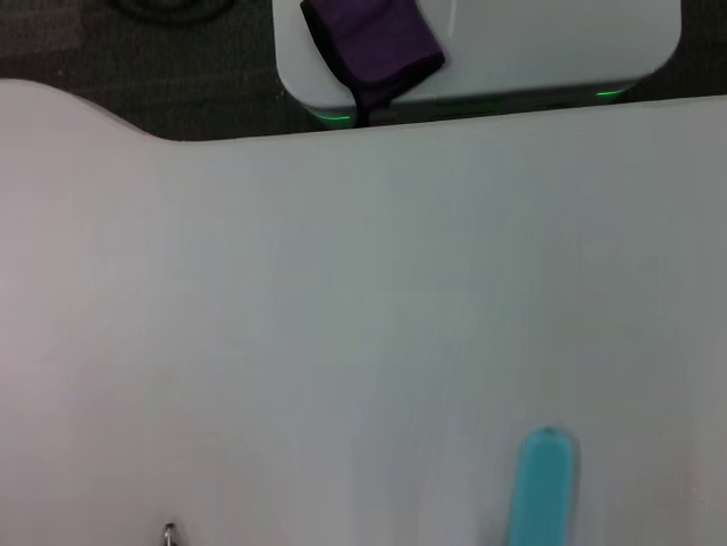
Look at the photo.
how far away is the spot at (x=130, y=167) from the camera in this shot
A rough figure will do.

About 9 in.

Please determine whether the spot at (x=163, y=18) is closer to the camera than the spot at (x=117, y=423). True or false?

False.

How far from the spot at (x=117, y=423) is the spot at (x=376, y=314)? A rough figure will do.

About 4 in.

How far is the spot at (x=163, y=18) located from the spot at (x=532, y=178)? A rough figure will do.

About 41 in.

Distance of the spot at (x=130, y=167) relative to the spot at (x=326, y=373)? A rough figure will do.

About 4 in.

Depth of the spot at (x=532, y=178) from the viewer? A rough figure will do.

About 8 in.

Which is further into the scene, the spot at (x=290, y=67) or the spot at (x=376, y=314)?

The spot at (x=290, y=67).

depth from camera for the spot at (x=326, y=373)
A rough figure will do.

About 8 in.

